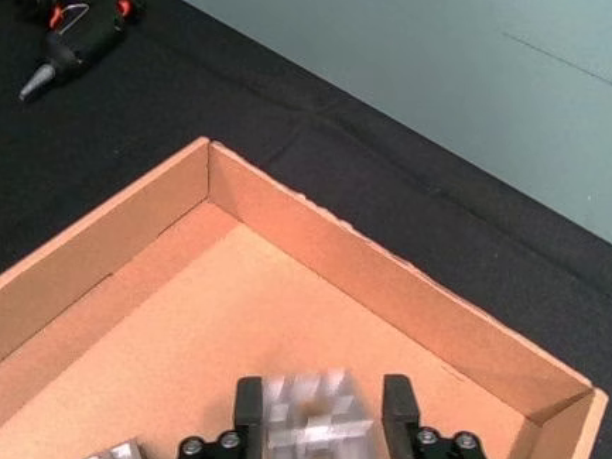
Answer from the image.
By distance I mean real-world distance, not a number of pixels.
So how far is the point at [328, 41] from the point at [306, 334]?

approximately 21.1 in

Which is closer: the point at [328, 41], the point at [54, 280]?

the point at [54, 280]

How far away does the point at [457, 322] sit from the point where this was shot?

approximately 9.4 in

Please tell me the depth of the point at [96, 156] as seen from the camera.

approximately 11.7 in

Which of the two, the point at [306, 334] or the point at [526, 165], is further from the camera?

the point at [526, 165]

